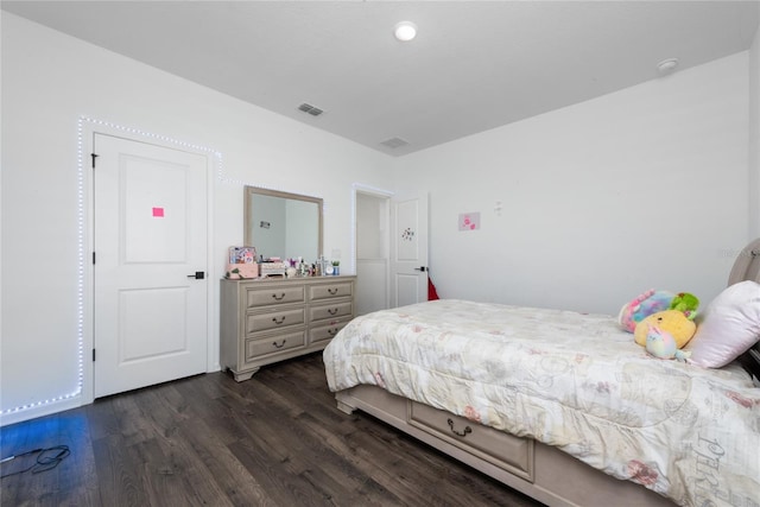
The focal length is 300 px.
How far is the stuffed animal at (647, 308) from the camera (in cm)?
168.1
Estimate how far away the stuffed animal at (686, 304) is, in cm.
152.4
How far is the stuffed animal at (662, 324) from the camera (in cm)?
137.0
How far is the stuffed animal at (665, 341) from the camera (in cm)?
126.1
